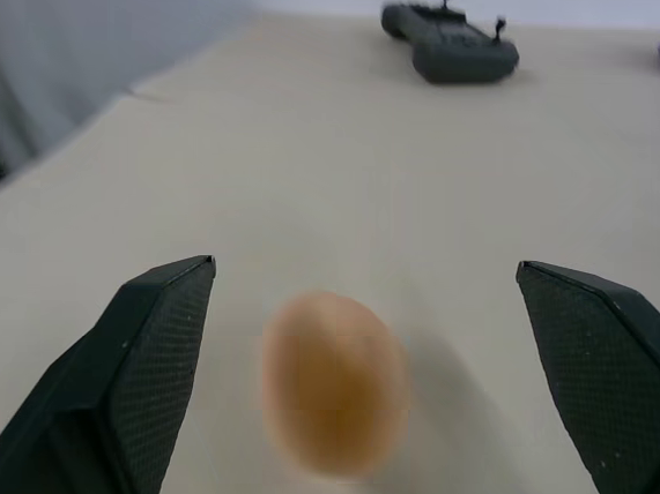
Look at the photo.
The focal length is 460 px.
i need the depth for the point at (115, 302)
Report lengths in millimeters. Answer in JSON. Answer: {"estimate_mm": 71}
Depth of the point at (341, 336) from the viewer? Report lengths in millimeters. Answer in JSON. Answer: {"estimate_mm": 135}
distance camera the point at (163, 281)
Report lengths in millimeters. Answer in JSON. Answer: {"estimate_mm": 76}
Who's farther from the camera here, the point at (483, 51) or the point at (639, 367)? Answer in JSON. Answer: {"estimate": "point at (483, 51)"}
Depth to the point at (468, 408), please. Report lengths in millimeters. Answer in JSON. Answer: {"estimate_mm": 132}
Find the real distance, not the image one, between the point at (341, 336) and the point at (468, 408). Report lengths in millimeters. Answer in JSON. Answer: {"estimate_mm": 42}
